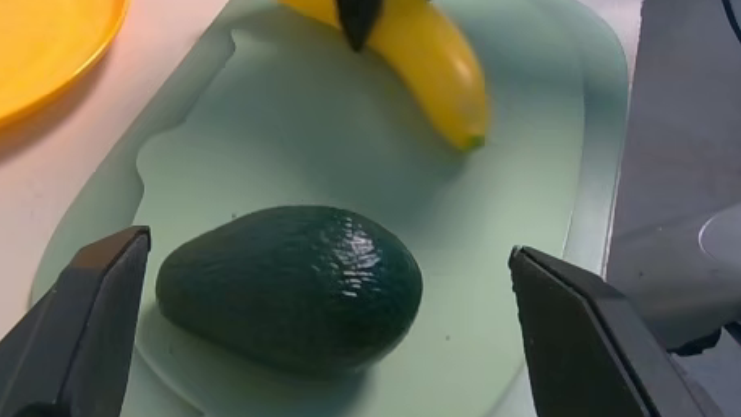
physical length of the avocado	7.6 cm
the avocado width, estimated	5.2 cm
